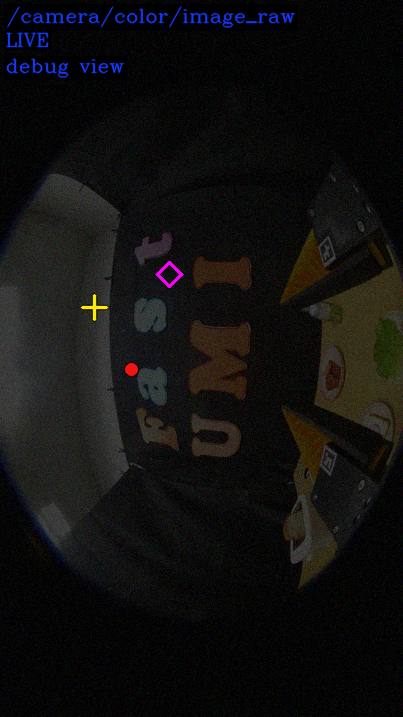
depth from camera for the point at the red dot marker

roughly 1119 mm

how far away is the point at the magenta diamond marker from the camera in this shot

roughly 933 mm

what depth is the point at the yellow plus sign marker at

roughly 1500 mm

